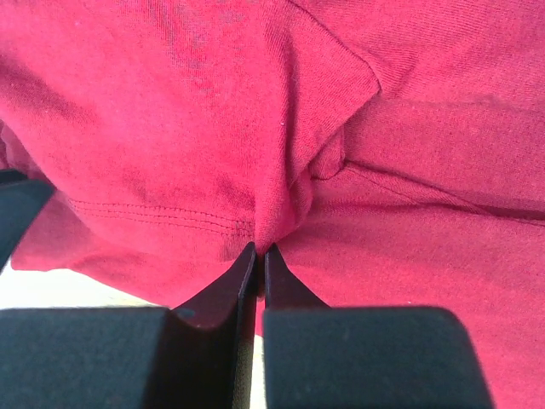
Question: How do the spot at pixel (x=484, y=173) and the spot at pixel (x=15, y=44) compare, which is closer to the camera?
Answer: the spot at pixel (x=484, y=173)

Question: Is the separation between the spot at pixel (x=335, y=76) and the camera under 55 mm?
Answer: no

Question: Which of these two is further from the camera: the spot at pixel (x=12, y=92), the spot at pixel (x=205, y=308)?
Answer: the spot at pixel (x=12, y=92)

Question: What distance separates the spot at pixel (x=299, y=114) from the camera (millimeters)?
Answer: 127 mm

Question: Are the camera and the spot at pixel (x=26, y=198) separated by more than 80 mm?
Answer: yes

